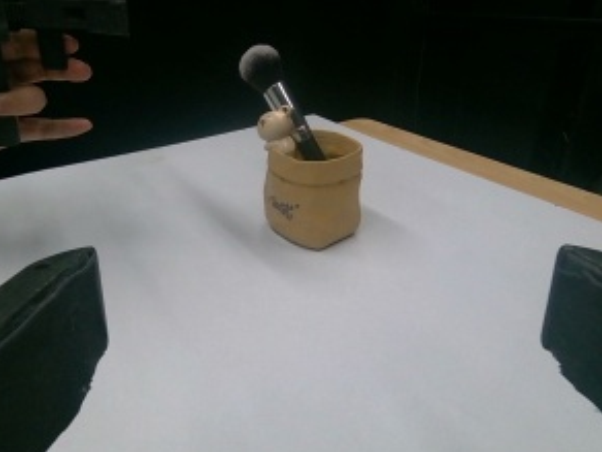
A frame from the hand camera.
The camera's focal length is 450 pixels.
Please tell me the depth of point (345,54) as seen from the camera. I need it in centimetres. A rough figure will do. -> Roughly 123 cm
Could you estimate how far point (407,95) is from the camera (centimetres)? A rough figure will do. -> Roughly 151 cm
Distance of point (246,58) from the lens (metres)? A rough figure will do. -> Roughly 0.36 m
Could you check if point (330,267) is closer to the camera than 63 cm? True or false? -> True
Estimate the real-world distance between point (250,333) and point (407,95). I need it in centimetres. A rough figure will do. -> Roughly 138 cm
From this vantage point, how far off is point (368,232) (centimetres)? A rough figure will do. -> Roughly 39 cm
